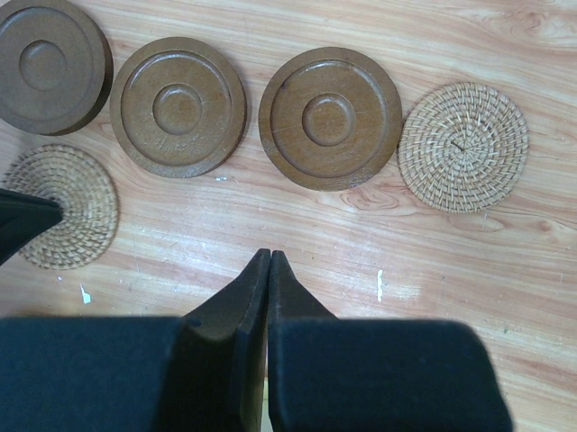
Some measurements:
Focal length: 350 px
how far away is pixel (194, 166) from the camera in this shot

27.8 cm

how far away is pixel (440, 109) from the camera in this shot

26.8 cm

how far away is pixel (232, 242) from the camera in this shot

29.2 cm

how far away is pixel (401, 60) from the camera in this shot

27.1 cm

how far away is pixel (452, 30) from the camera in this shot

26.6 cm

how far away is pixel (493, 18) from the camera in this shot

26.3 cm

